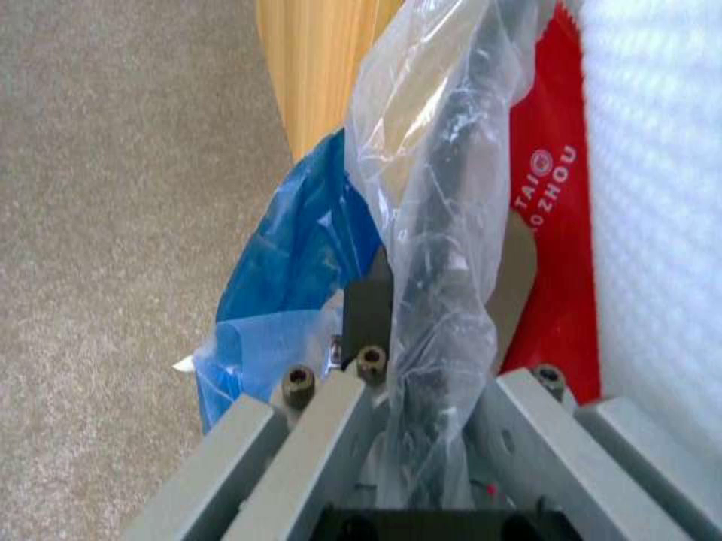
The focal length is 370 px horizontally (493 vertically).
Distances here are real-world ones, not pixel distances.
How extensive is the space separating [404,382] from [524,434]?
30 millimetres

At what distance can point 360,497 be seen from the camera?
91 mm

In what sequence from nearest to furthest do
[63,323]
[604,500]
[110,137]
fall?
[604,500], [63,323], [110,137]

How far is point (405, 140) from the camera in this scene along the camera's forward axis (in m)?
0.12

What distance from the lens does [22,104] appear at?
0.50 metres

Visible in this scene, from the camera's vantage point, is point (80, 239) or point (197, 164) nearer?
point (80, 239)

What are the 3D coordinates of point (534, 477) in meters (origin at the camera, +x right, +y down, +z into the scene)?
(0.037, 0.033, 0.078)

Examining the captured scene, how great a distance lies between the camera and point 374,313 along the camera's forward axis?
0.381 feet

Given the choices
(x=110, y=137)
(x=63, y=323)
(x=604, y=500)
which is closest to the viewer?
(x=604, y=500)

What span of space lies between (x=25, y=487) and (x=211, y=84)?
0.44 meters

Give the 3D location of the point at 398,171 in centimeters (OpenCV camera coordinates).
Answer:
(1.2, -2.5, 12.0)

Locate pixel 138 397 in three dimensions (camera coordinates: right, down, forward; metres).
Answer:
(-0.248, 0.105, 0.406)

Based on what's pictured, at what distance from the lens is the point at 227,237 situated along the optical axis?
485 mm

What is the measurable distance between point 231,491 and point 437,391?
0.169ft

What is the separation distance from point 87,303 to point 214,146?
22.1cm

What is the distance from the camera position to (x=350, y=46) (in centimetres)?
27.5

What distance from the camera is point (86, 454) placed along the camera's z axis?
1.249 ft

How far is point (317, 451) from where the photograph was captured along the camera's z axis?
7.2 centimetres

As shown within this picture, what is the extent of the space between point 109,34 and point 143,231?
275 millimetres

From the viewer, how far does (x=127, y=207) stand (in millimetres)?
477

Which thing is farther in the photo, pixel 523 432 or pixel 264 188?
pixel 264 188

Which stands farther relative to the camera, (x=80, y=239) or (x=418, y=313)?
(x=80, y=239)

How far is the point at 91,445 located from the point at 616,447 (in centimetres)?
46.9
